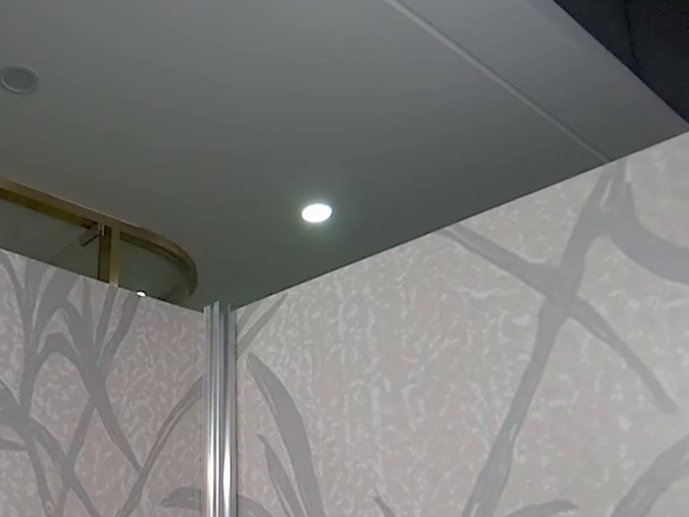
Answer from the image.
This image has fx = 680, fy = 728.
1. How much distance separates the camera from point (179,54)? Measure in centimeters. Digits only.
212.0
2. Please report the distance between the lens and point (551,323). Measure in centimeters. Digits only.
70.7
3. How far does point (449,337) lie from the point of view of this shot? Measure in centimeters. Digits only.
75.9
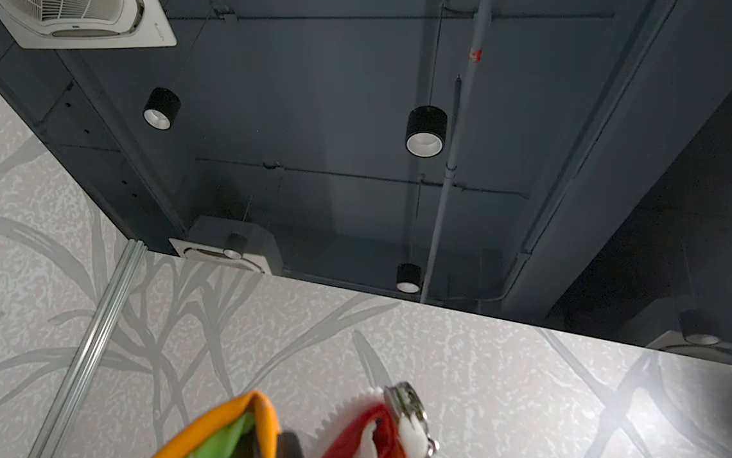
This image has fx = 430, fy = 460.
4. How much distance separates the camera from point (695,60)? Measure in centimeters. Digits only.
207.9
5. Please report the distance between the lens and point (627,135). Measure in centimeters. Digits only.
242.6
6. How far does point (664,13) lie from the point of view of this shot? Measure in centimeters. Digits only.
203.7
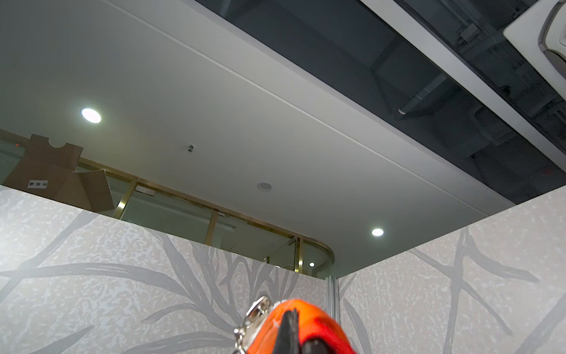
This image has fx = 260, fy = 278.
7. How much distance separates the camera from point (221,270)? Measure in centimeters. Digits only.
75.8
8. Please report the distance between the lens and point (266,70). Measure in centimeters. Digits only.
155.8
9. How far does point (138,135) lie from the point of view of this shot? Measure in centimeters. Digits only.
204.0
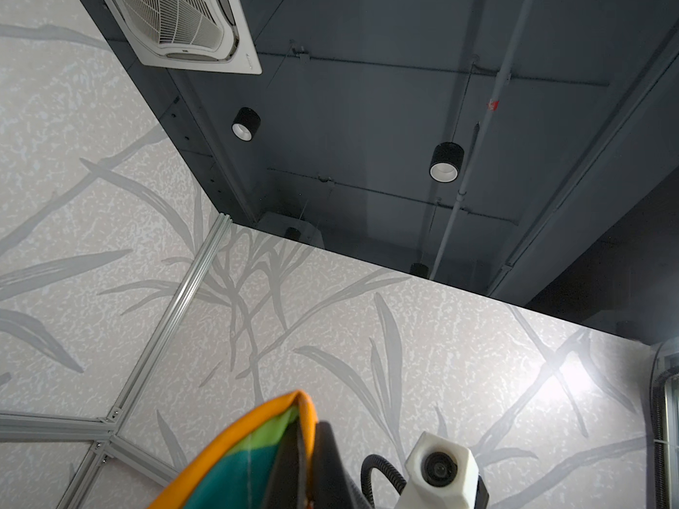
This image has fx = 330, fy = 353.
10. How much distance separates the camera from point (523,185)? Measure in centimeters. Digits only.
309.9
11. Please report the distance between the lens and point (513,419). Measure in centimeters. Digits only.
68.0
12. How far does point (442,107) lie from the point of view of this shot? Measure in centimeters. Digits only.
273.4
